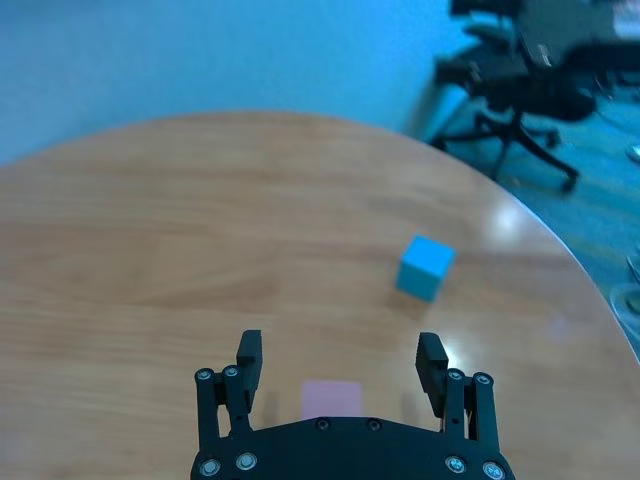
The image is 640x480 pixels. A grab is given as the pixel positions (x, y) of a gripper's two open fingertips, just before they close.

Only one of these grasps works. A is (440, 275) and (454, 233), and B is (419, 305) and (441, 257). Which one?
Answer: B

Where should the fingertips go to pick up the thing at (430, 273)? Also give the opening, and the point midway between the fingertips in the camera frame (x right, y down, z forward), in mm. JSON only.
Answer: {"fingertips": [[390, 262], [457, 291]], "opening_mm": 53, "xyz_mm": [80, 24, 290]}

